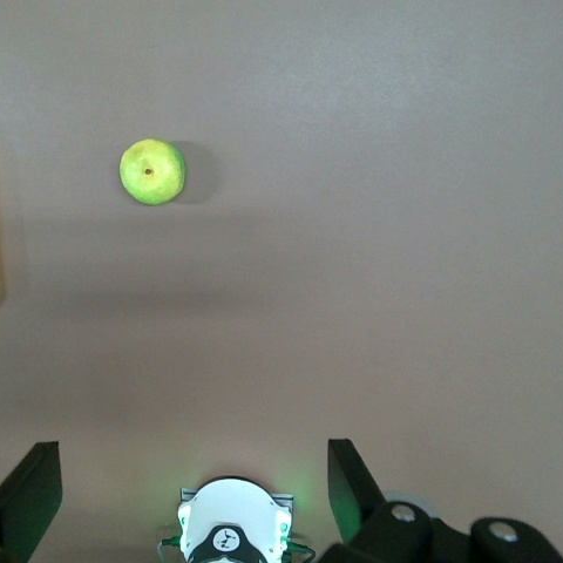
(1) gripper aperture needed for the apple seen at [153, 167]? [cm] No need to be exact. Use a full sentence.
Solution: The width across the apple seen at [153, 167] works out to 8cm.
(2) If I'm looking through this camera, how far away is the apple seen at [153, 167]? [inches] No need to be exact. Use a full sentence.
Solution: The z-distance from the camera to the apple seen at [153, 167] is 21in.
